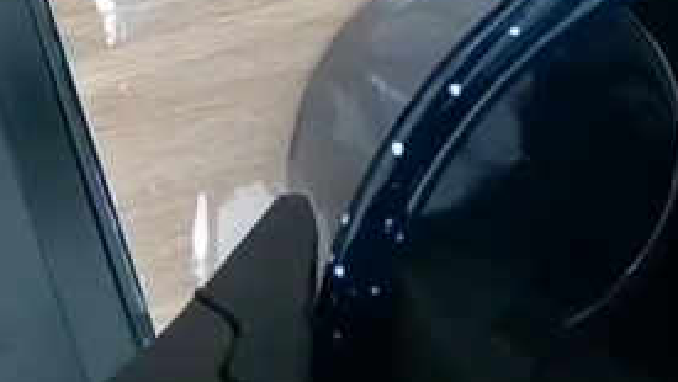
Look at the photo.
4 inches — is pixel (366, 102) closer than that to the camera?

no

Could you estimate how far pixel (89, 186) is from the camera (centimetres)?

about 15.7 centimetres

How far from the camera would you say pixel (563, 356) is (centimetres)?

about 6.7 centimetres

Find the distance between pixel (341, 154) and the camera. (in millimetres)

about 167 millimetres

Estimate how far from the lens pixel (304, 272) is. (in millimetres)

about 81 millimetres

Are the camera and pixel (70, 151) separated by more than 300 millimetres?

no

